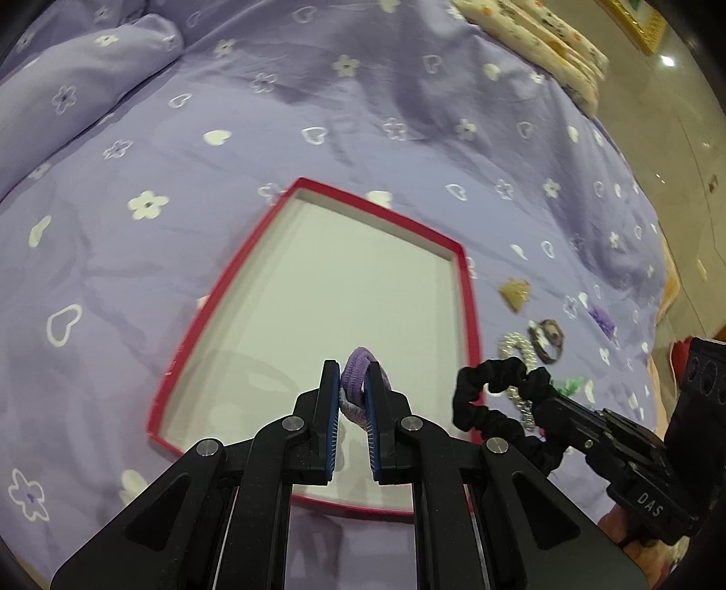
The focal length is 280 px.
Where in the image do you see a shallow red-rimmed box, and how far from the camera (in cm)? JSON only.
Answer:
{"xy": [466, 291], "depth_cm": 27.6}

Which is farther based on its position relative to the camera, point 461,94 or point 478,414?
point 461,94

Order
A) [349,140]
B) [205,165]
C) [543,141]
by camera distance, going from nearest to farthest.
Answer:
[205,165]
[349,140]
[543,141]

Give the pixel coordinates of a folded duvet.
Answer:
(81, 76)

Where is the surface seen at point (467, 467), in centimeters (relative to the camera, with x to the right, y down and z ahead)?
(3.4, 4.9, 6.6)

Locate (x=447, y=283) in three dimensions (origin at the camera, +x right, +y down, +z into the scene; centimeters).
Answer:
(11.0, -1.8, 30.7)

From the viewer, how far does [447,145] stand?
1.400ft

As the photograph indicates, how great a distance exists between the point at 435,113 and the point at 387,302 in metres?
0.369

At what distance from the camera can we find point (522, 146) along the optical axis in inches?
17.01

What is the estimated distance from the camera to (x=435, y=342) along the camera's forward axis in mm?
248

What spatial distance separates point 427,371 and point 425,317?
5.9 cm

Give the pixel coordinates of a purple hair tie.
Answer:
(358, 363)

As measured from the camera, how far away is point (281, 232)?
26.4cm

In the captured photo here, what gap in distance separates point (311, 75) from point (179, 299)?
404 mm

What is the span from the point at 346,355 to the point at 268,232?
0.135m

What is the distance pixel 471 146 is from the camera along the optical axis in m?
0.430

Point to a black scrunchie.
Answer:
(480, 403)

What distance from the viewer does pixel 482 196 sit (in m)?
0.430

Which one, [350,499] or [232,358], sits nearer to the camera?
[350,499]

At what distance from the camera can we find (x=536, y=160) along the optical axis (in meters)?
0.442

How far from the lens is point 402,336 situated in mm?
240
